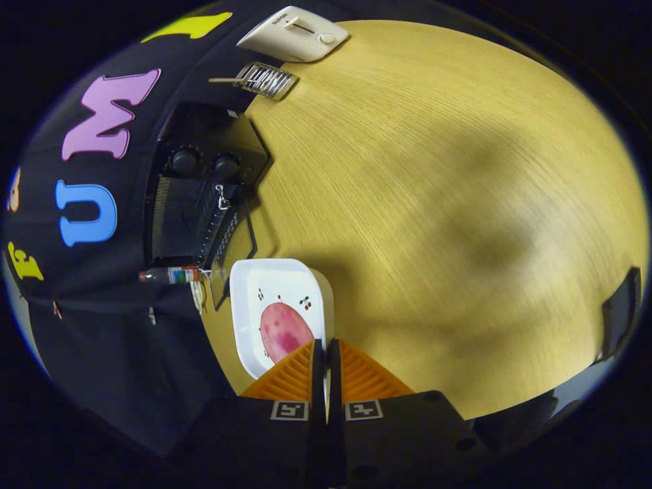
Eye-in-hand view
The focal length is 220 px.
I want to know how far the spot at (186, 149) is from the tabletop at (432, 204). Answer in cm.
About 31.1 cm apart.
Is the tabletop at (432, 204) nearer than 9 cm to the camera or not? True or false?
false
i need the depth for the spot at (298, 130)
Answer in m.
Depth: 0.290 m.
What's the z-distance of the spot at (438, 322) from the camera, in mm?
I'd say 170 mm.
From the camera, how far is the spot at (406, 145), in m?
Its depth is about 0.191 m.
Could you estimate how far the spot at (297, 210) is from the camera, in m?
0.295 m or so.
